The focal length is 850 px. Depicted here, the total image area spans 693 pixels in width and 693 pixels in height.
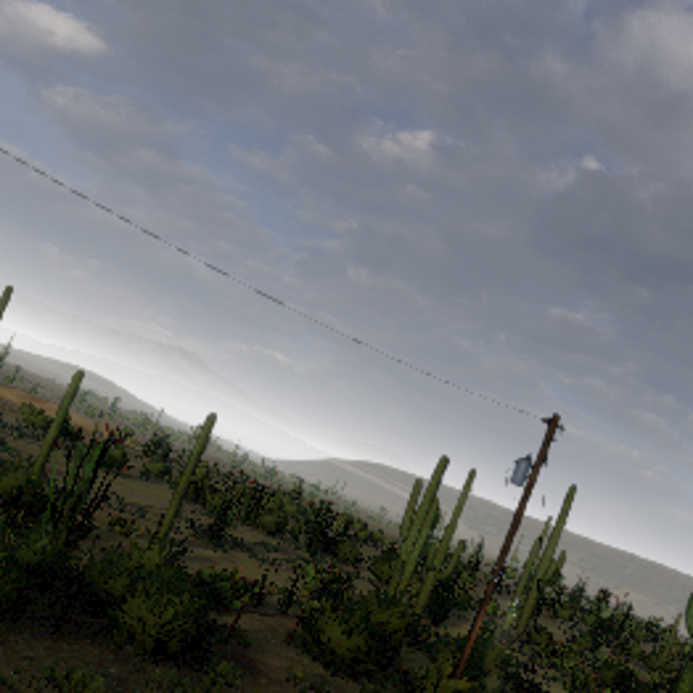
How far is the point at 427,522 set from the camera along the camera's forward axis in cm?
3330

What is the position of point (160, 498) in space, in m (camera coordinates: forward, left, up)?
(57.35, 11.91, -10.81)

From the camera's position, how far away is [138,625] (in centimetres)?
1582

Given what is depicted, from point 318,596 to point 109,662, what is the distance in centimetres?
1949

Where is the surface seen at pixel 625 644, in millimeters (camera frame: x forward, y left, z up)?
(60746, -21647, -23524)

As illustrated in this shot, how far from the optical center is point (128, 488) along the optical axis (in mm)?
57013

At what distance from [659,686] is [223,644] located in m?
33.4

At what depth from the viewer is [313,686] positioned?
1807 centimetres

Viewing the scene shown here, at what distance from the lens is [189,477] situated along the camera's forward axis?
35905 mm

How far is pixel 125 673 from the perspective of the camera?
14730 mm

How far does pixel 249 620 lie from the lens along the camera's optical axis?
22.9 m

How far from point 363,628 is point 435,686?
221cm

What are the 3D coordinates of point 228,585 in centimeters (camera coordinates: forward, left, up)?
(2352, 313, -693)

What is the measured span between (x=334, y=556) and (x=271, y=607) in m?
30.5

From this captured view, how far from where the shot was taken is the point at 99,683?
1248cm

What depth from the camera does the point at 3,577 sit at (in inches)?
550
